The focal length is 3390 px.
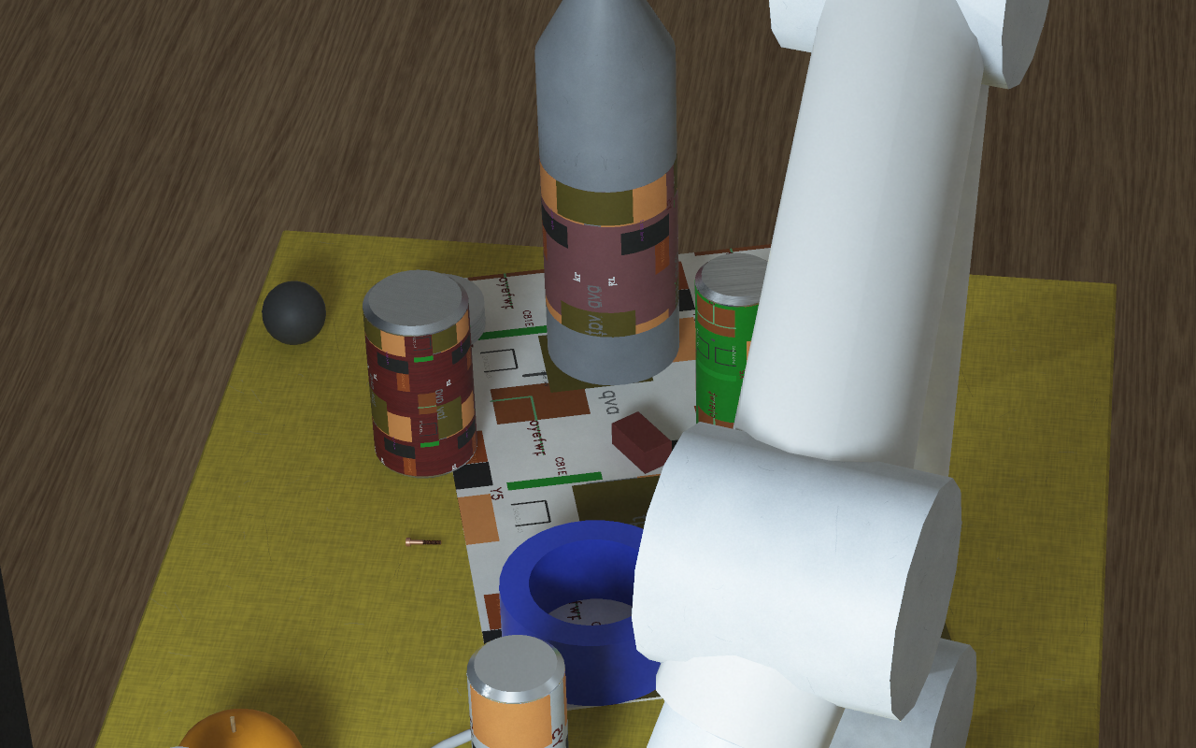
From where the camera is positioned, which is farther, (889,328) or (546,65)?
(546,65)

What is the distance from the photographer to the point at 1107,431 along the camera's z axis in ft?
7.14

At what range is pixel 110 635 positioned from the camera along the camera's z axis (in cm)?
344.8

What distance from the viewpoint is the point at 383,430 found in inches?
84.17

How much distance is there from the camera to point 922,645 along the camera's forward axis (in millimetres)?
1452

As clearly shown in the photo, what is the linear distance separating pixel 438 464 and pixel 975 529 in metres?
0.34

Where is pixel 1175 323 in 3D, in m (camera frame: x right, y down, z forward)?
(0.650, -0.056, 3.808)

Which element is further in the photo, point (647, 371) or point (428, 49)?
point (428, 49)

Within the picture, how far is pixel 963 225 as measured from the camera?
1.67m

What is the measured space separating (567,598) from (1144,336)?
6.089ft

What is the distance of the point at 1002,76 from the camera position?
5.226 ft

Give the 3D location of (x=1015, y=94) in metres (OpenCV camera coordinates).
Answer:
(0.515, -0.344, 4.177)

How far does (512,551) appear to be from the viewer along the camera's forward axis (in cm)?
209.7

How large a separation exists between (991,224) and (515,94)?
2.089 ft

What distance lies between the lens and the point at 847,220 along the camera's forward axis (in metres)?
1.50

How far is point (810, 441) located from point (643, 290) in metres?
0.74
